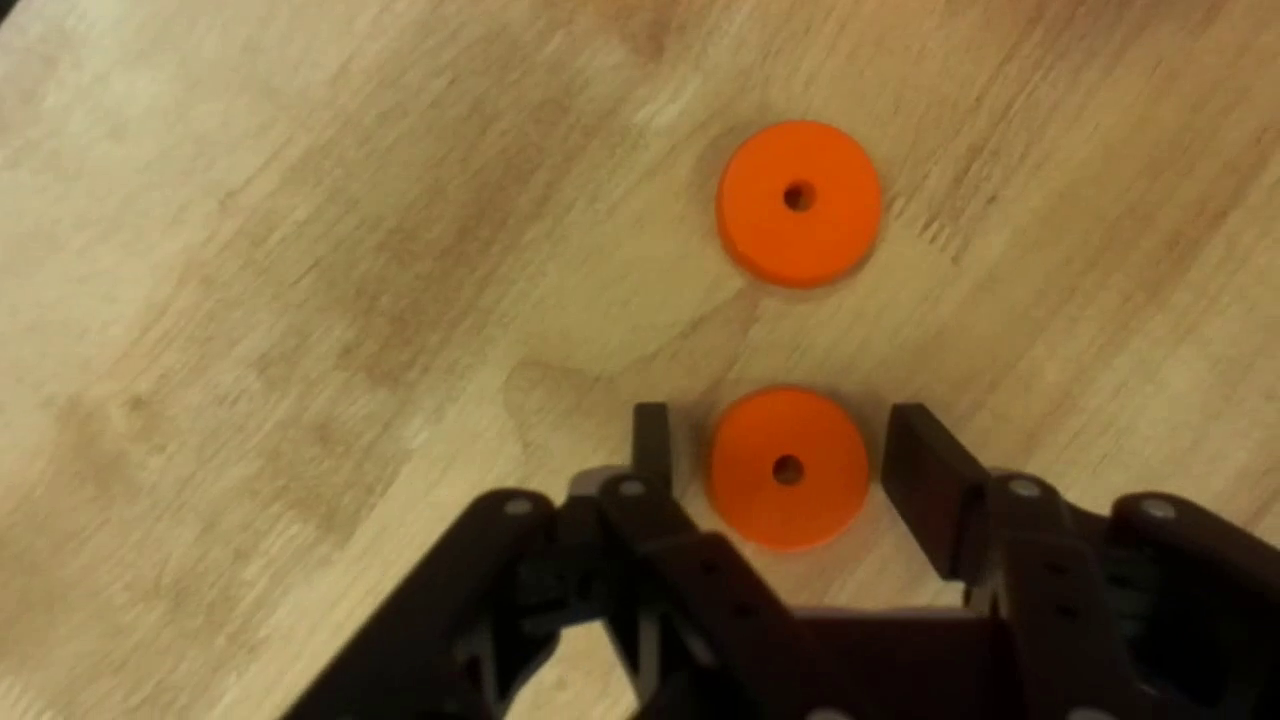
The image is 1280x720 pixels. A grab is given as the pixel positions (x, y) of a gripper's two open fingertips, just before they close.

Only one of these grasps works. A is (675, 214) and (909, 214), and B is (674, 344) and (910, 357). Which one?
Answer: A

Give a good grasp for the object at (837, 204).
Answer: [[687, 139], [898, 284]]

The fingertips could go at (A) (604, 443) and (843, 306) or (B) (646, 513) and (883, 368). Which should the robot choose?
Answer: B

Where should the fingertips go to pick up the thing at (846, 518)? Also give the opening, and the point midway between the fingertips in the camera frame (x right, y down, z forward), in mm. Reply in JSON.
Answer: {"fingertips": [[712, 568], [854, 361]], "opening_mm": 58, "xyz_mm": [32, 23, 169]}

